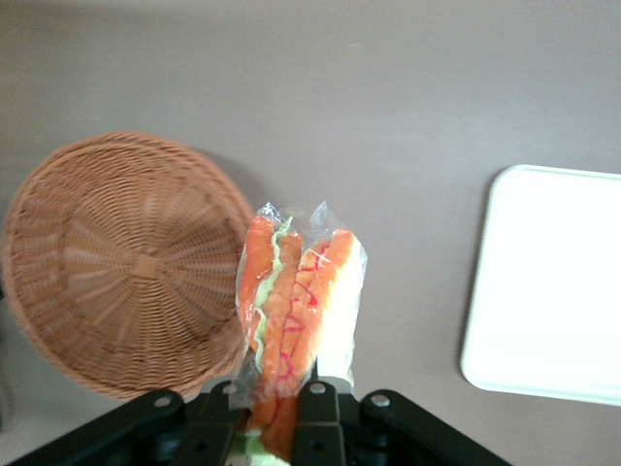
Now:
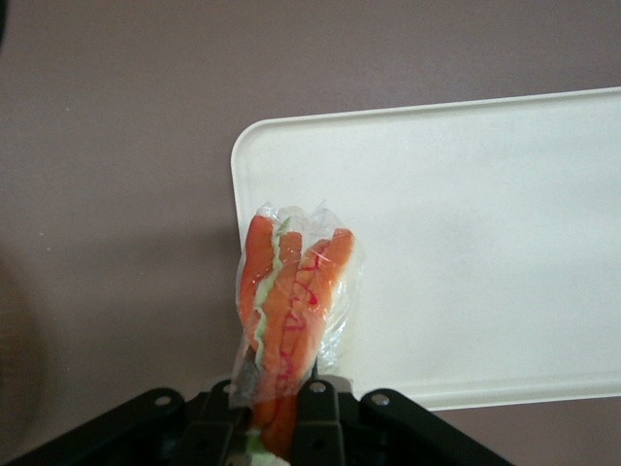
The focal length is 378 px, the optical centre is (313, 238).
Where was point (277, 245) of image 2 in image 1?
moved
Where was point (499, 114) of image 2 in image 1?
out of view
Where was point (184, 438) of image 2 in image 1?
on the gripper
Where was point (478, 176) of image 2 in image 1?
out of view
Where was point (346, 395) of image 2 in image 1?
on the gripper
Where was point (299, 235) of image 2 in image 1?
moved
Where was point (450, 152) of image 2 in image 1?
out of view
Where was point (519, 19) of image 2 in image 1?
out of view
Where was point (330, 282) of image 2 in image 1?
moved
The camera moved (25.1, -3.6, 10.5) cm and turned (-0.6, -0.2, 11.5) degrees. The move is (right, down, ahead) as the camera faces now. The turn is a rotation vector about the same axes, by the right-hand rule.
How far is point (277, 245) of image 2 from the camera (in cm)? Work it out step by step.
In image 1: it moved, so can't triangulate
Estimated depth ≈ 15.9 cm
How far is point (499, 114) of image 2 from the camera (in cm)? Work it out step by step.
In image 1: out of view, so can't triangulate
Estimated depth ≈ 30.7 cm
